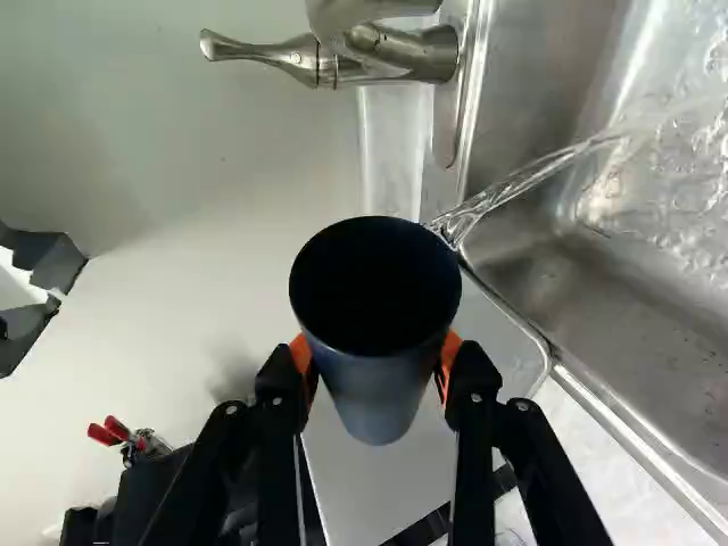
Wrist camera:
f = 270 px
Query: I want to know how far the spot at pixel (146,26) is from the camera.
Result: 28.1cm
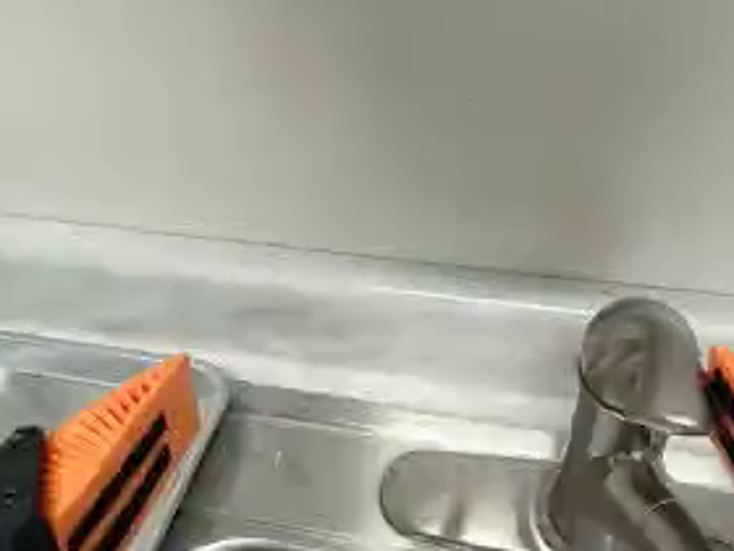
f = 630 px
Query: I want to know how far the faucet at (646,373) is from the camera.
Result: 24.4cm
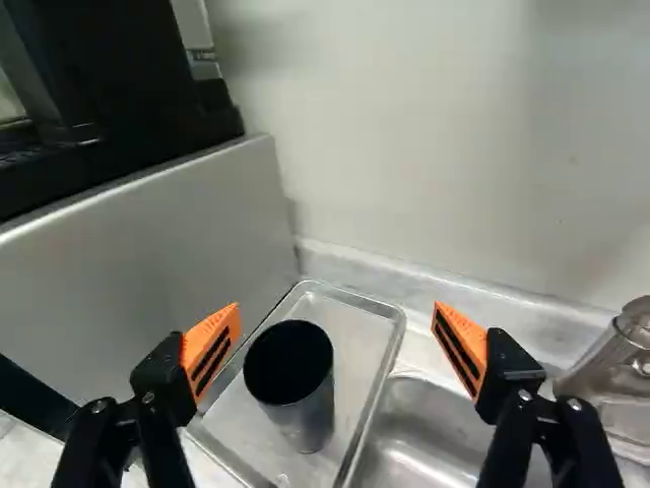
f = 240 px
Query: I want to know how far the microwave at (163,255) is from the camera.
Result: 25.6cm
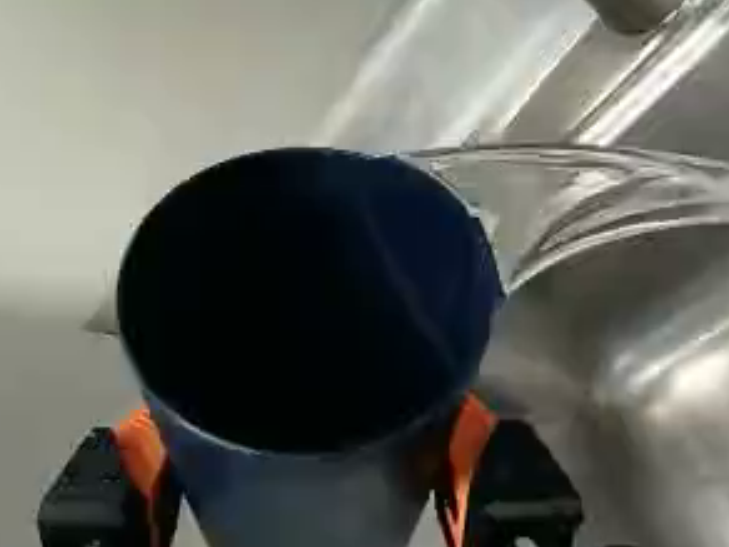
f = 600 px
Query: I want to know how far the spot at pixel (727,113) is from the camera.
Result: 39.9cm
